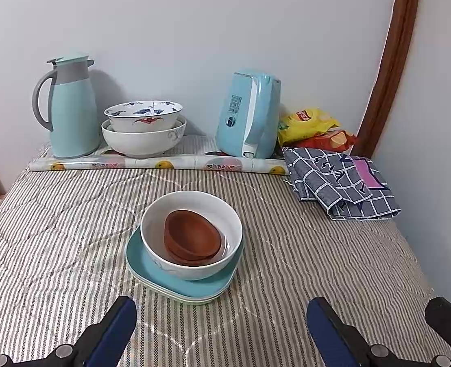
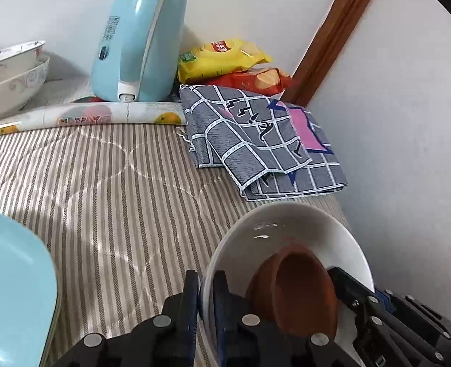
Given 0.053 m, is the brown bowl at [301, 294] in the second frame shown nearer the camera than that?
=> nope
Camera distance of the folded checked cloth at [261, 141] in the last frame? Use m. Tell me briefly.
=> About 0.326 m from the camera.
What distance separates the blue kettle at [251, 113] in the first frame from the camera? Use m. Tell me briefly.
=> 0.523 m from the camera.
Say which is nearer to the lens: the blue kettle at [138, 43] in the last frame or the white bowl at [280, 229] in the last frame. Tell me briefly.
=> Should be the white bowl.
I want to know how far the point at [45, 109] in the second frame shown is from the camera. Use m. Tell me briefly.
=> It's roughly 0.227 m from the lens.
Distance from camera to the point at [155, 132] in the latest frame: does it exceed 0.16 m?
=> yep
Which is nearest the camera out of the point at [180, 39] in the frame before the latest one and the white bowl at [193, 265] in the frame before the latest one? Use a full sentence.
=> It looks like the white bowl at [193, 265] in the frame before the latest one is nearer.
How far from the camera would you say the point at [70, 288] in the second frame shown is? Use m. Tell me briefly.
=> Maybe 0.139 m.
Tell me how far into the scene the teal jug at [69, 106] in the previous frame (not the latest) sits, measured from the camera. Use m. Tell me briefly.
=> About 0.457 m from the camera.
